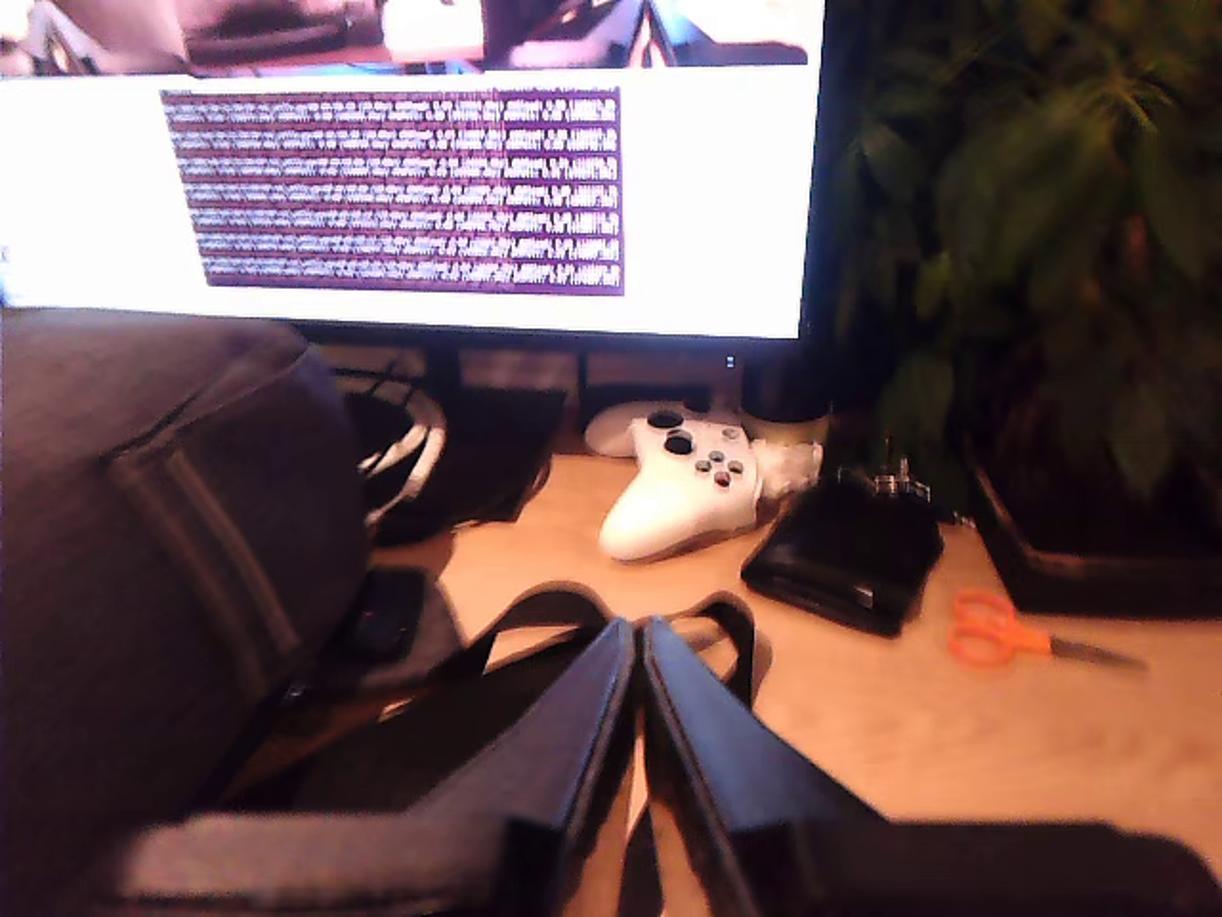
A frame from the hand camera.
Q: For the black strap and the white game controller, whose distance to the camera is larger?
A: white game controller
Q: how wide would u say the black case is
I need it in centimetres. No need to be exact.
A: 9
Q: Which sits in front relative to the camera, the backpack or the black case?
A: backpack
Q: What's the distance between the black case at pixel (846, 554) and the backpack at pixel (151, 575), in centimetres? No need to be exact.
A: 36
